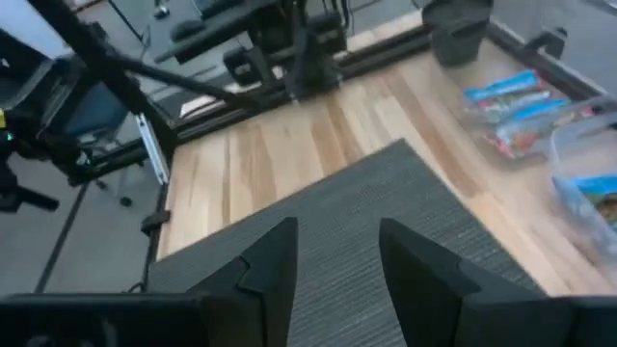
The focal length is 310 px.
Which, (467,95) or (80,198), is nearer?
(467,95)

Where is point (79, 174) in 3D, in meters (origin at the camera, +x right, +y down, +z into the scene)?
(-0.558, -0.001, 0.749)

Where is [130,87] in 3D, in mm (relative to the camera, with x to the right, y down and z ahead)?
(-354, -175, 612)

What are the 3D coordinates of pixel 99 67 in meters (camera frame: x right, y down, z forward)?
(-0.387, -0.199, 0.570)

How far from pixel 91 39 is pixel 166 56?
44.0 centimetres

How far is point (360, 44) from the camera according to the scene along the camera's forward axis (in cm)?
74.7

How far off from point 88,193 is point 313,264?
97.16 inches

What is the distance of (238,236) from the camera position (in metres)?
0.511

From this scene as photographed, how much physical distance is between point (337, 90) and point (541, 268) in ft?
1.581

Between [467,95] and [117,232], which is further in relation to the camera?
[117,232]

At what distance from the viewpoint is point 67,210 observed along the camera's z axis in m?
2.205

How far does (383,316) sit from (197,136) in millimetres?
562

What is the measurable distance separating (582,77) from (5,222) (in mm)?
3376

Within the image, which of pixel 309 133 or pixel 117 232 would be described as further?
pixel 117 232

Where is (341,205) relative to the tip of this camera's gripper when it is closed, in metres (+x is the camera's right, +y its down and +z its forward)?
(0.040, 0.029, 0.377)

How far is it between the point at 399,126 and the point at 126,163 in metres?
0.637

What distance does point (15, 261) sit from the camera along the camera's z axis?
2025mm

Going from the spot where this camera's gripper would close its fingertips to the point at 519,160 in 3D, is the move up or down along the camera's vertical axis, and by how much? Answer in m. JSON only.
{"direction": "up", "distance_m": 0.040}

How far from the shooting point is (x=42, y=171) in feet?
8.660

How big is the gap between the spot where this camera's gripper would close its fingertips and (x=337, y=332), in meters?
0.317

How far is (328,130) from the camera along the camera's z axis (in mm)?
605

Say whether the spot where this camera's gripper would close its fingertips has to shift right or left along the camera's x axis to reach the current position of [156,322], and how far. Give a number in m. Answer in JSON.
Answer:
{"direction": "left", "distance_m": 0.028}

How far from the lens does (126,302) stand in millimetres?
34

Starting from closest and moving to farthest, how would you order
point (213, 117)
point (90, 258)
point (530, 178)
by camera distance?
point (530, 178), point (213, 117), point (90, 258)

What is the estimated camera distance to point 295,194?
53.0 centimetres

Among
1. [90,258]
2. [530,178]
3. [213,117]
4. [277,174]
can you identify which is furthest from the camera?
[90,258]

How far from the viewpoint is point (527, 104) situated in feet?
1.512
